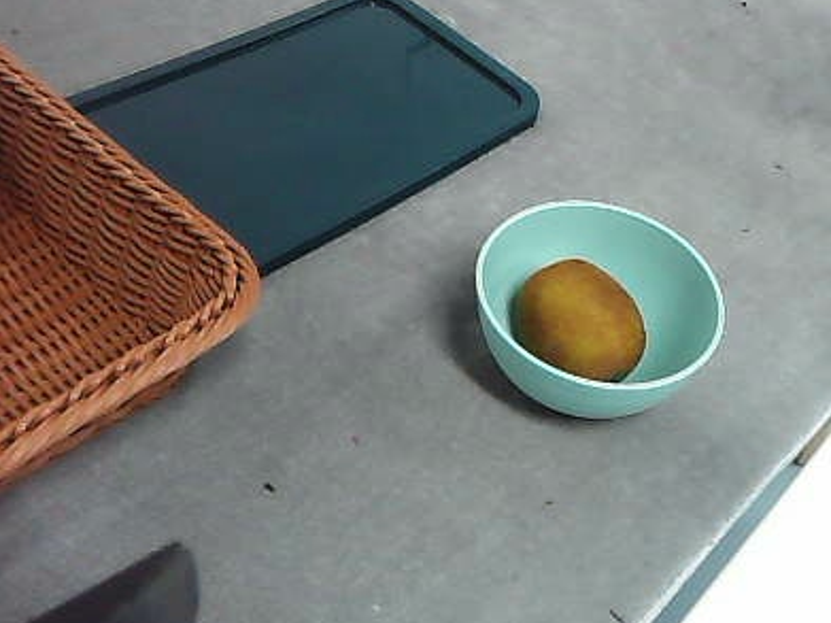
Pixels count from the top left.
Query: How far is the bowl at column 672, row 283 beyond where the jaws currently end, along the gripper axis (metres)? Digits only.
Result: 0.363
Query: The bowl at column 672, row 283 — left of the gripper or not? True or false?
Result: False
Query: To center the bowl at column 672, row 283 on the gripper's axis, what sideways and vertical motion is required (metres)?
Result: right: 0.057, then down: 0.077
